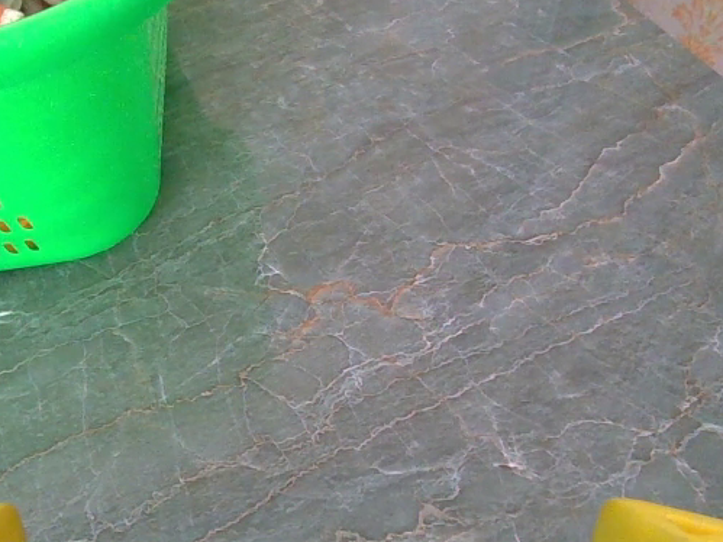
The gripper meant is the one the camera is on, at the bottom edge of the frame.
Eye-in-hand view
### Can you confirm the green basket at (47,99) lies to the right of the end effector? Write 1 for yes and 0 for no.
0

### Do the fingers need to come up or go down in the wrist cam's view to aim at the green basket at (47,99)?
Move the hand up.

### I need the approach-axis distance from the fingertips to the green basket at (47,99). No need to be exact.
Around 8 centimetres forward.

